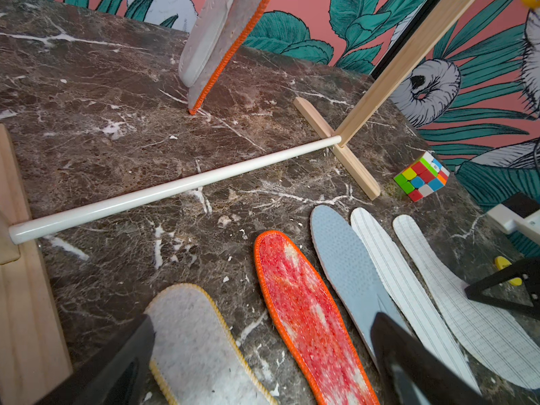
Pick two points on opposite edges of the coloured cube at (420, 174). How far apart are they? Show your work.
Physical size ≈ 5.8 cm
Edge pixels: (412, 164), (434, 191)
Size in pixels = sqrt((434 - 412)^2 + (191 - 164)^2) = 35 px
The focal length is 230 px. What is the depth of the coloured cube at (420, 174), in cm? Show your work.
Depth = focal length * physical size / size in pixels = 230 * 5.8 / 35 = 38.1 cm
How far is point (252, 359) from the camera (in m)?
0.194
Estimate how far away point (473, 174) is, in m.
0.589
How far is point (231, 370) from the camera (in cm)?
17.6
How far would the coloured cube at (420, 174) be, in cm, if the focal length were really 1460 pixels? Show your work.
Depth = focal length * physical size / size in pixels = 1460 * 5.8 / 35 = 241.9 cm
